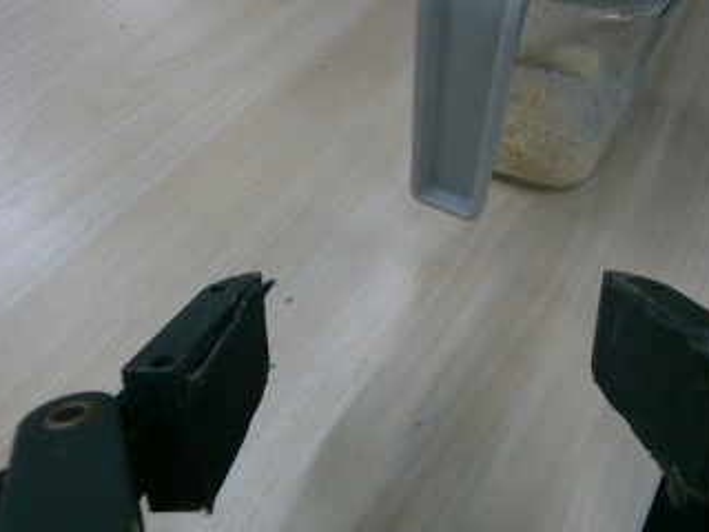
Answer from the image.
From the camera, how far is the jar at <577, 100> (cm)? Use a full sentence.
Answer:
In camera coordinates, the jar at <577, 100> has a depth of 13.5 centimeters.
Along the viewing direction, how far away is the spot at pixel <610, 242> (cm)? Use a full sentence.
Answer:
The depth of the spot at pixel <610, 242> is 15.6 centimeters.
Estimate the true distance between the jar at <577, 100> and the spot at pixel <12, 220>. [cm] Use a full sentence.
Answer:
The estimated distance from the spot at pixel <12, 220> to the jar at <577, 100> is 20.1 centimeters.
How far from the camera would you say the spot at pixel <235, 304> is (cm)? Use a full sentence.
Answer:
From where the picture was taken, the spot at pixel <235, 304> is about 8.4 centimeters away.
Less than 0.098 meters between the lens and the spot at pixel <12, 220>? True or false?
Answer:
False
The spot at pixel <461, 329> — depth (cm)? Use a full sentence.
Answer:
The spot at pixel <461, 329> has a depth from the camera of 14.6 centimeters.
